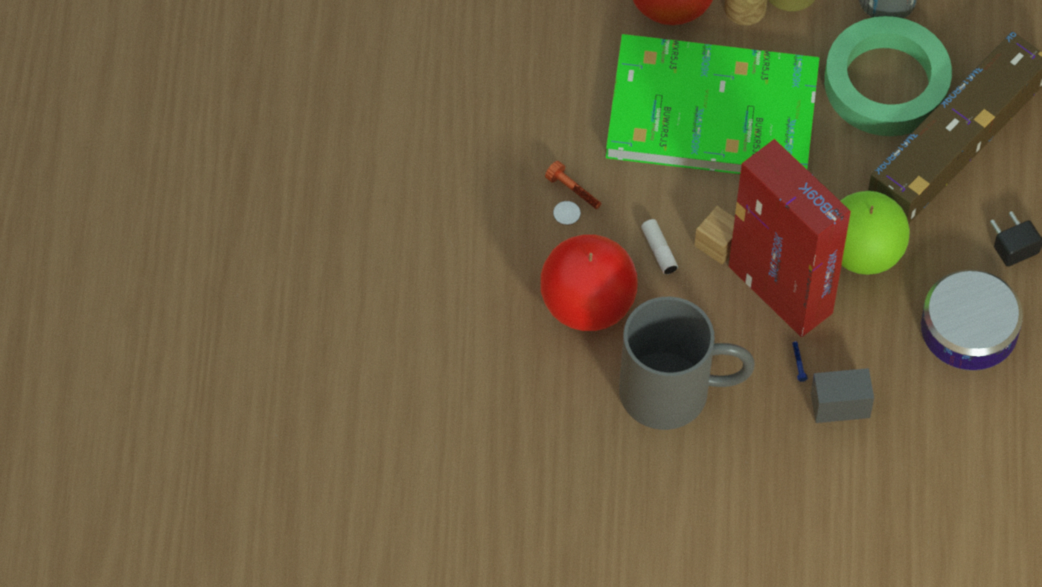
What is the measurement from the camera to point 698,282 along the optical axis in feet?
11.47

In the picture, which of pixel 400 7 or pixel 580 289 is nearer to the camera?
pixel 580 289

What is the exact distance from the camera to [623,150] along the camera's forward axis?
3.54 meters

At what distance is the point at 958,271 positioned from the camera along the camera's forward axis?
11.383ft

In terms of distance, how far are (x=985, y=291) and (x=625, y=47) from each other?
0.40 m

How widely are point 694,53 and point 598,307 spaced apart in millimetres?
303

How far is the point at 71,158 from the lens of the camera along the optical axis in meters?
3.55

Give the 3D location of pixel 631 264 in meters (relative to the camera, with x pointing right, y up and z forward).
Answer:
(0.095, 0.025, 3.438)

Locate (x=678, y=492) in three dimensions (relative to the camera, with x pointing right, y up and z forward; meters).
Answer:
(0.133, -0.169, 3.395)

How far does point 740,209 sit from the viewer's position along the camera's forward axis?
3411 mm

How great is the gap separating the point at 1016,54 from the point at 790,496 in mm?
473

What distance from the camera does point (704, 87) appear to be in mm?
3576

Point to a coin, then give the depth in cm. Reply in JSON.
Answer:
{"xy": [566, 213], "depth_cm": 352.6}

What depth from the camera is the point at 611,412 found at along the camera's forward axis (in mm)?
3432

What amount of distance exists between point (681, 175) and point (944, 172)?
0.23 m

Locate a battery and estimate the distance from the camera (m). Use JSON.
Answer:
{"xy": [659, 246], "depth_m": 3.497}

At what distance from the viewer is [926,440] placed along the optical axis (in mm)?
3424
